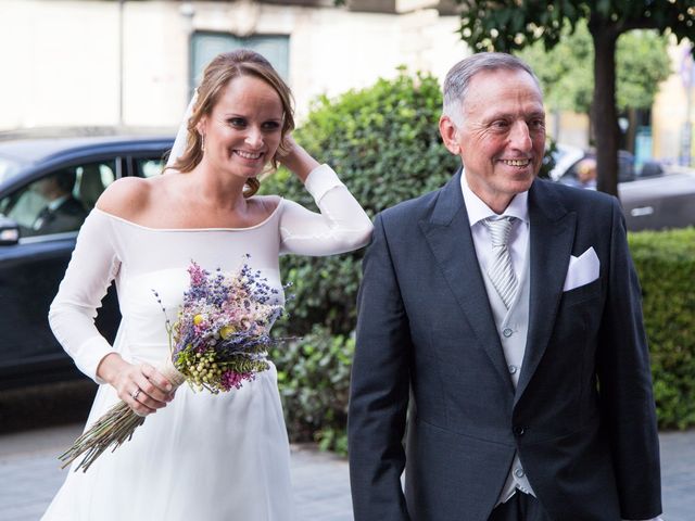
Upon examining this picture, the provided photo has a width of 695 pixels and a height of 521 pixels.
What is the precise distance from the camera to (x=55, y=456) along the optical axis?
23.6 ft

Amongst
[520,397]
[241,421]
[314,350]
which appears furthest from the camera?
[314,350]

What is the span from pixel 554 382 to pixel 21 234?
5.55 metres

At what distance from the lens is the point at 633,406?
2.97 metres

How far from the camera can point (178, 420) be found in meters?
3.36

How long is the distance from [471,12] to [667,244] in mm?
2001

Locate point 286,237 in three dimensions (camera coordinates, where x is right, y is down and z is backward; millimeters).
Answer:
(-189, -72, -3594)

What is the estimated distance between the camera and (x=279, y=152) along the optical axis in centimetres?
359

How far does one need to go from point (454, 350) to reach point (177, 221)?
96 cm

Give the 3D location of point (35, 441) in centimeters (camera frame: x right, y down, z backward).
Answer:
(-207, 120, -771)

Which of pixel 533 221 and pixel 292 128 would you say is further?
pixel 292 128

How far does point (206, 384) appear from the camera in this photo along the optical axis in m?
3.12

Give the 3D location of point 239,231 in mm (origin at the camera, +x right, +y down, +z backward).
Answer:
(-317, -85, -3426)

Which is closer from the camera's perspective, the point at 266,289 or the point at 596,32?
the point at 266,289

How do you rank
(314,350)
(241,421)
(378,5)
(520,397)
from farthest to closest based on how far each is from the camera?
(378,5) → (314,350) → (241,421) → (520,397)

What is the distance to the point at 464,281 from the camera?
2902 millimetres

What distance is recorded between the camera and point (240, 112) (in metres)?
3.28

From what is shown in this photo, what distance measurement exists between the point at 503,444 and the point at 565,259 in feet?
1.58

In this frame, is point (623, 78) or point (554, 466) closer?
point (554, 466)

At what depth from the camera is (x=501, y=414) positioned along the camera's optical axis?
286 cm

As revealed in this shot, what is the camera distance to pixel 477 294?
113 inches

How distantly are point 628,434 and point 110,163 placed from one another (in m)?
5.77

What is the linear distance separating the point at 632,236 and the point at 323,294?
2503 millimetres
